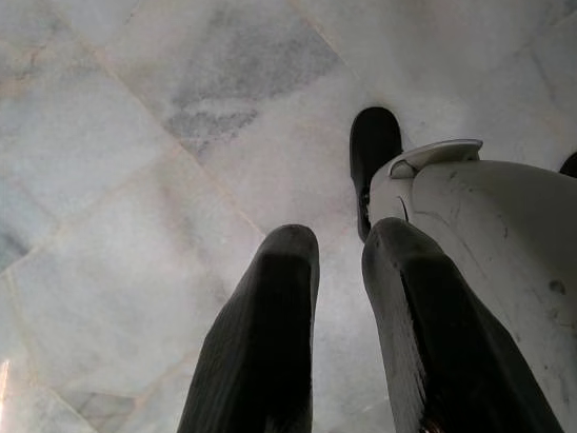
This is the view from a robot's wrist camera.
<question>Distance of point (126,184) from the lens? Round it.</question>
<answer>~27 inches</answer>
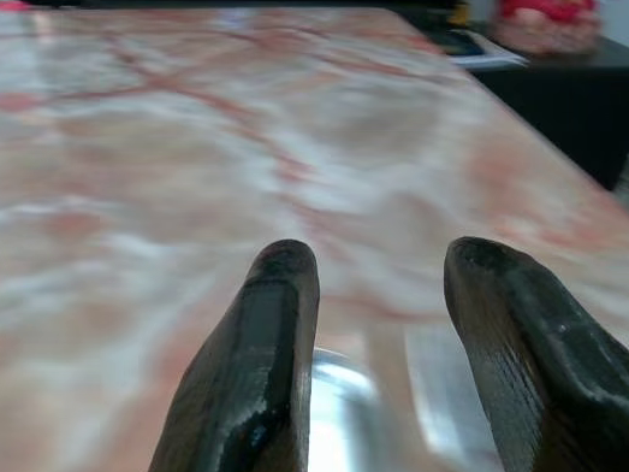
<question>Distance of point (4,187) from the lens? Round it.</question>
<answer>~12 inches</answer>
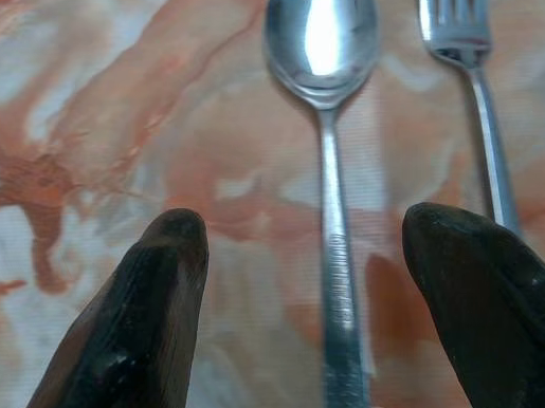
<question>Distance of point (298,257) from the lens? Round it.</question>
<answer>~5 inches</answer>
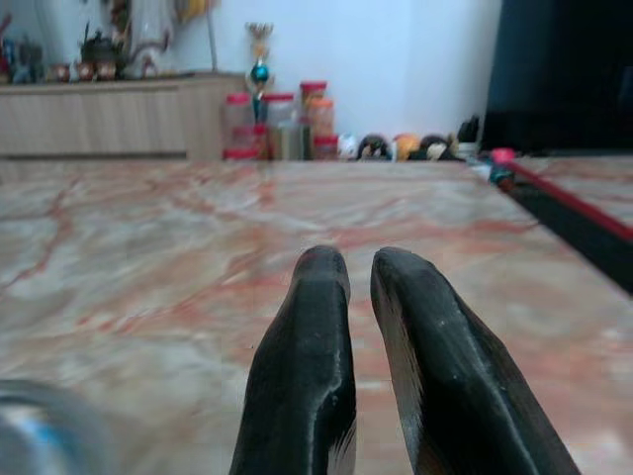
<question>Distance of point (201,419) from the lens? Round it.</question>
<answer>~9 inches</answer>
